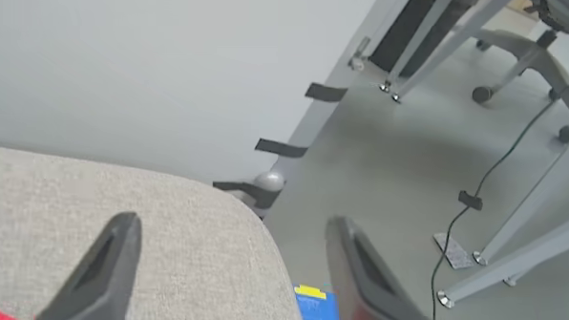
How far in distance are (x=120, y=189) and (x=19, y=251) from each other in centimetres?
10.1

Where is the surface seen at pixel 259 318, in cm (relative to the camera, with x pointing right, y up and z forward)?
(-1.9, -11.9, 34.8)

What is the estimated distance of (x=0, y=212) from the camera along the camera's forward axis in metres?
0.294

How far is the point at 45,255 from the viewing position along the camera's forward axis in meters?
0.285

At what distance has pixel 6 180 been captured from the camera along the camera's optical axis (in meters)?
0.316

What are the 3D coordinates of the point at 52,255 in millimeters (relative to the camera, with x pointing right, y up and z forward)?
(-151, -62, 288)

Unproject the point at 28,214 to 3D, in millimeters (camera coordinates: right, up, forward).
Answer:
(-177, -37, 304)

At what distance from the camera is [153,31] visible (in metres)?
0.446

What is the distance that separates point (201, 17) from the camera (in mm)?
454

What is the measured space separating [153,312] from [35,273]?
7.9 cm

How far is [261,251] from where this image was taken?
1.343ft

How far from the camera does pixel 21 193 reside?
1.030 ft

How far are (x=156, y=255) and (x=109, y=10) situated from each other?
0.233 metres

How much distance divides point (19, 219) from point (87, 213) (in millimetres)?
48

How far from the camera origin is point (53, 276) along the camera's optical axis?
278 mm

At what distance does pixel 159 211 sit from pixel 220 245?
57 mm

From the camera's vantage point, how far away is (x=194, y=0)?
0.438 meters
